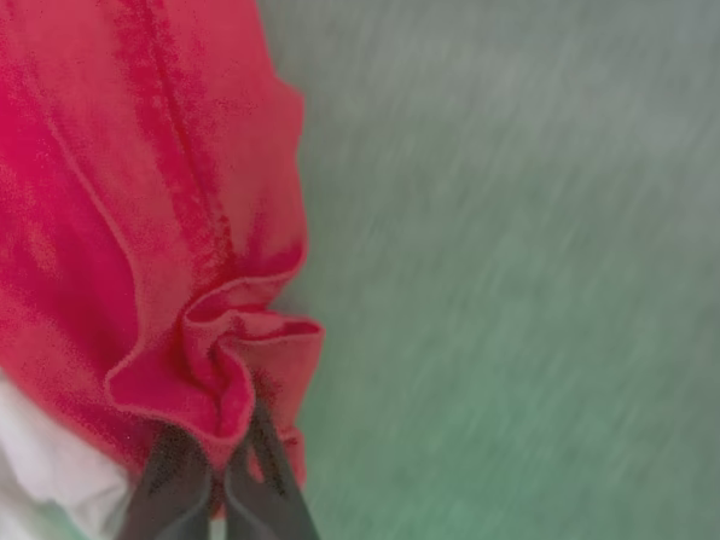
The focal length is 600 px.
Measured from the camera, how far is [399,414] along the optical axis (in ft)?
0.346

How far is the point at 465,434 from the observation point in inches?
4.20

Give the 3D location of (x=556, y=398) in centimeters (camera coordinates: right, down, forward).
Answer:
(3.1, 2.1, 10.8)

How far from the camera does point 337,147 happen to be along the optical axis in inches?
3.92

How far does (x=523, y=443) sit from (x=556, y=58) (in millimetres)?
62

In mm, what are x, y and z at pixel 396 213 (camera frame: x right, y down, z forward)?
(6, -9, 101)

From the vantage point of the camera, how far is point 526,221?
10.3 cm

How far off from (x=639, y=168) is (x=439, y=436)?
0.053 meters

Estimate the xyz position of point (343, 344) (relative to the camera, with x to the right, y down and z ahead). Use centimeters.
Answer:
(-0.3, 1.3, 10.4)

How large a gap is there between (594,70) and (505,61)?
0.013m

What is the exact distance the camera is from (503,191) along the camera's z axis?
0.102 meters

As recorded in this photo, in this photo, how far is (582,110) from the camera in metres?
0.103

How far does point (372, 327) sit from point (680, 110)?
0.188 ft

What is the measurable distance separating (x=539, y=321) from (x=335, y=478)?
1.70 inches

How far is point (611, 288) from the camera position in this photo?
0.351 feet

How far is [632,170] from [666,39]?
0.020m

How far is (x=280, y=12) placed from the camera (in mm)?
96

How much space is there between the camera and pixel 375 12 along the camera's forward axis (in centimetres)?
9.7
